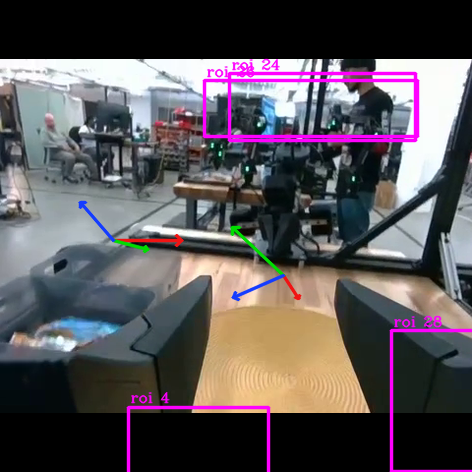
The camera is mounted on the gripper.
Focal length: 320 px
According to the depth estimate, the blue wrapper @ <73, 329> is 39 cm from the camera.
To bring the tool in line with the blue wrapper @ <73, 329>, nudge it left.
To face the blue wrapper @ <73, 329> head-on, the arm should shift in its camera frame down.
